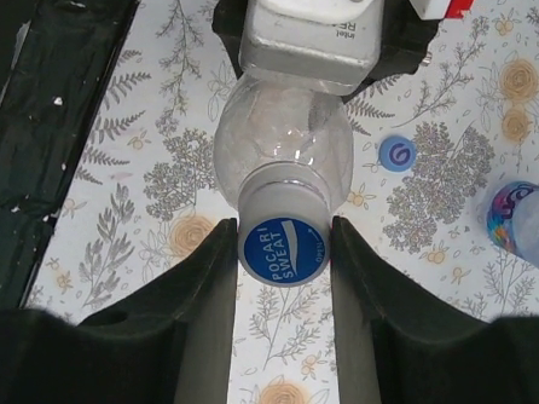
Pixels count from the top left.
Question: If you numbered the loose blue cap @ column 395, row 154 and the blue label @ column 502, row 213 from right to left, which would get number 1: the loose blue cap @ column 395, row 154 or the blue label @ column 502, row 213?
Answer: the blue label

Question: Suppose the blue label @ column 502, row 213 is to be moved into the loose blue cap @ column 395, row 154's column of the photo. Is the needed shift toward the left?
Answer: yes

